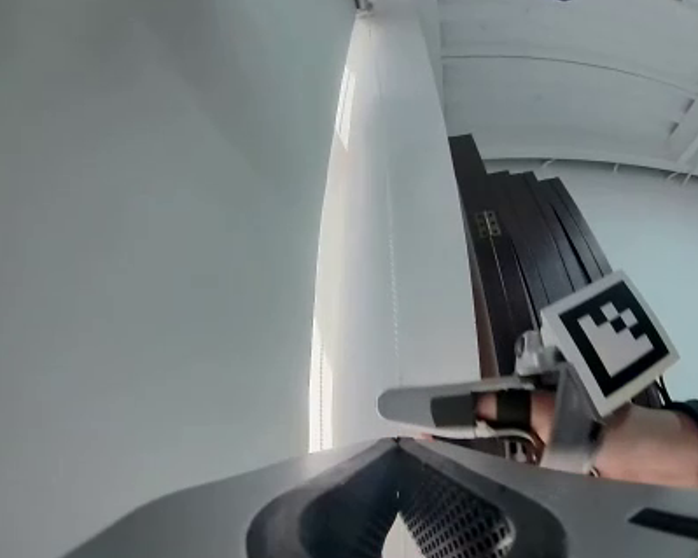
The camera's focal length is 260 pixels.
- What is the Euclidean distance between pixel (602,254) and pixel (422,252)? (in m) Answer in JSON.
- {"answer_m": 0.441}
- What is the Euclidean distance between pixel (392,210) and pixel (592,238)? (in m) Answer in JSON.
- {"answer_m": 0.459}
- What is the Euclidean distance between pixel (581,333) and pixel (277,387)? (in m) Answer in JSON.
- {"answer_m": 0.325}
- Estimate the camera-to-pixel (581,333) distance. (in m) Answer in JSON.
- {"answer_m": 0.103}
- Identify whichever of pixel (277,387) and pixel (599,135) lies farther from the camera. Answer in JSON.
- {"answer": "pixel (599,135)"}
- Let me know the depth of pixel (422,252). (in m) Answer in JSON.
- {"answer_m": 0.355}
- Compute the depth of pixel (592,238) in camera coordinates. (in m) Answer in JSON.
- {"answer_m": 0.437}
